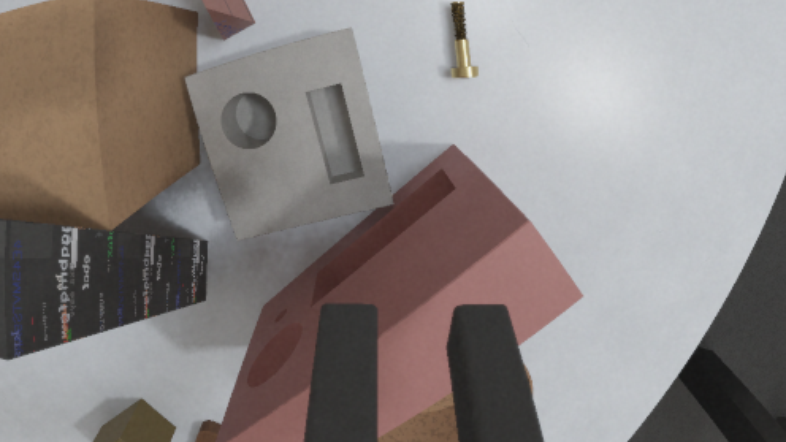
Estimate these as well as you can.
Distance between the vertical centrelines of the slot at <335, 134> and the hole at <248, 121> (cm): 4.4 cm
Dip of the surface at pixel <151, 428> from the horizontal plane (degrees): 90°
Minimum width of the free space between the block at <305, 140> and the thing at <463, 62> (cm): 4.6 cm
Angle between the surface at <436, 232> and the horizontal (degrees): 90°
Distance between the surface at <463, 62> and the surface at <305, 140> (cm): 9.4 cm
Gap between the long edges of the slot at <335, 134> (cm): 1.8 cm
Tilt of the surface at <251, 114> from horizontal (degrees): 0°
